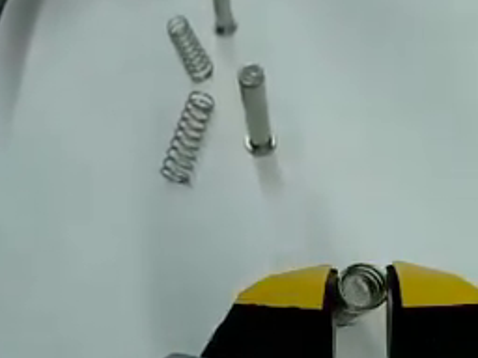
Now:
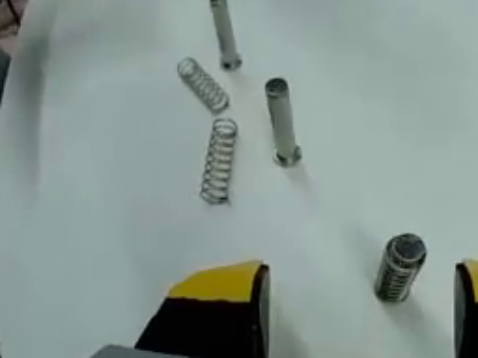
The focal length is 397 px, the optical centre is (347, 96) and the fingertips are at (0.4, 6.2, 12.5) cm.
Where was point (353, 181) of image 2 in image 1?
[327, 183]
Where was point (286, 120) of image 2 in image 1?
[261, 109]
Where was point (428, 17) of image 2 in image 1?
[450, 9]
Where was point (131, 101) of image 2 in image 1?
[115, 54]
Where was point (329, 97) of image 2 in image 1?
[321, 82]
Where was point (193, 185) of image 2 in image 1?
[156, 160]
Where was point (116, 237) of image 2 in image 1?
[72, 202]
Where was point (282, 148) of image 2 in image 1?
[256, 136]
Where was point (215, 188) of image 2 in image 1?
[178, 166]
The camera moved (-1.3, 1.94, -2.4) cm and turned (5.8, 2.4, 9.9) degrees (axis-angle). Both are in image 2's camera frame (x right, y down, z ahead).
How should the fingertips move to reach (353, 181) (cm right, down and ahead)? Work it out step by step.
In image 1: (327, 183)
Lens distortion: small
With the camera's turn undone = (327, 183) rotated by (-5.8, -2.4, -9.9) degrees = (329, 230)
Parallax in y = 230 - 181 = 49 px
Pixels from centre = 230 - 96 = 134 px
Depth = (focal length · move down - pixels from centre · move ahead) / parallax = (397 · 1.94 - 134 · (-2.4)) / 49 = (770.18 - (-321.6)) / 49 = 1091.78 / 49 = 22.3 cm
Right of the camera = (x - centre x) · depth / focal length = (353 - 347) · 22.3 / 397 = 0.3 cm
Down from the camera = (y - centre y) · depth / focal length = (181 - 96) · 22.3 / 397 = 4.8 cm
Offset = (right, down, depth) - fingertips = (0.3, 4.8, 22.3) - (0.4, 6.2, 12.5) = (-0.1, -1.4, 9.8) cm
Between the fingers? no
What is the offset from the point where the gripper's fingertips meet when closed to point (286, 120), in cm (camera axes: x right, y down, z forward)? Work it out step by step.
In image 1: (261, 109)
Lens distortion: small
With the camera's turn undone = (261, 109) rotated by (-5.8, -2.4, -9.9) degrees = (250, 166)
Parallax in y = 166 - 120 = 46 px
Pixels from centre = 166 - 96 = 70 px
Depth = (focal length · move down - pixels from centre · move ahead) / parallax = (397 · 1.94 - 70 · (-2.4)) / 46 = (770.18 - (-168)) / 46 = 938.18 / 46 = 20.4 cm
Right of the camera = (x - centre x) · depth / focal length = (286 - 347) · 20.4 / 397 = -3.1 cm
Down from the camera = (y - centre y) · depth / focal length = (120 - 96) · 20.4 / 397 = 1.2 cm
Offset = (right, down, depth) - fingertips = (-3.1, 1.2, 20.4) - (0.4, 6.2, 12.5) = (-3.5, -5.0, 7.9) cm
Between the fingers? no
